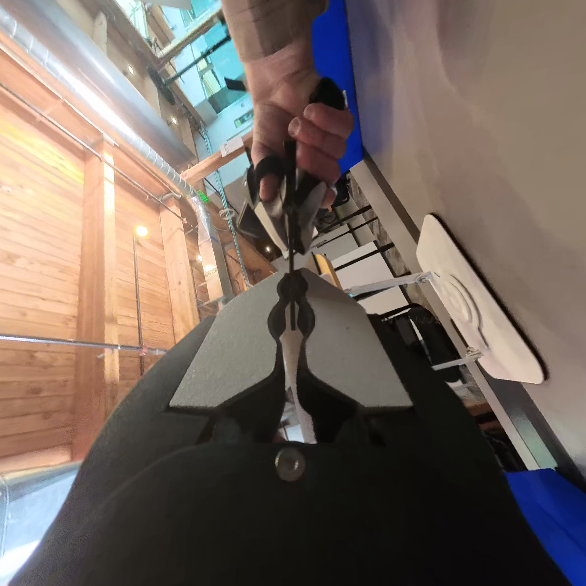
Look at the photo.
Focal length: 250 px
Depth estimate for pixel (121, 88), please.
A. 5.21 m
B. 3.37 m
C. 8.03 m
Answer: B
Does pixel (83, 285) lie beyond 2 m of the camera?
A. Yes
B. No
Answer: A
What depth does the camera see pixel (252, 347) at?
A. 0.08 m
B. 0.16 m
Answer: A
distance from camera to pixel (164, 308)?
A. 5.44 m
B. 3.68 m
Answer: B
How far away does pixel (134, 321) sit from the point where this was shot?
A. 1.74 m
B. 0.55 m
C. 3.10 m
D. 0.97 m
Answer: C
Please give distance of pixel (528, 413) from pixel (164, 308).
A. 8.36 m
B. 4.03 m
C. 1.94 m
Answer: B
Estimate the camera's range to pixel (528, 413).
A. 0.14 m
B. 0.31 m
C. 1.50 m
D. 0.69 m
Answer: B
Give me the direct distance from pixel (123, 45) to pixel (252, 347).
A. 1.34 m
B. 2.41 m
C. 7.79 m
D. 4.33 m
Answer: C
